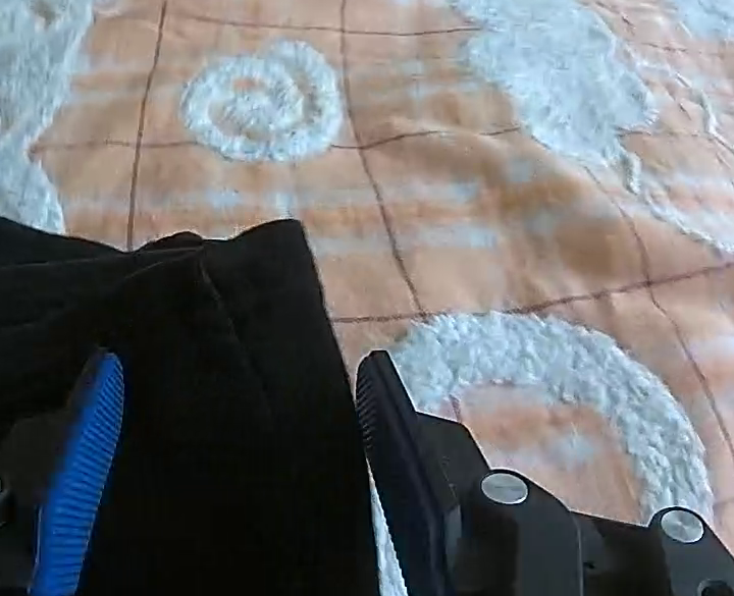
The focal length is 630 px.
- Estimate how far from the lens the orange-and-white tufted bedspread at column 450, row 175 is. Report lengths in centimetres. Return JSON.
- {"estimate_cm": 21.4}
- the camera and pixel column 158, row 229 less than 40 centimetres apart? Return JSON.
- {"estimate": true}
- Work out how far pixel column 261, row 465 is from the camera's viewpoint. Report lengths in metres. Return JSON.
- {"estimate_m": 0.120}
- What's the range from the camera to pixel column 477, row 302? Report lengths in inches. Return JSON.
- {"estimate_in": 7.3}
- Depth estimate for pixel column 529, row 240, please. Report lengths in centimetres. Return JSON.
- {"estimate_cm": 19.9}
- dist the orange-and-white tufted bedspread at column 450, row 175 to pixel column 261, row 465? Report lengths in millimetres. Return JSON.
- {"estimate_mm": 130}
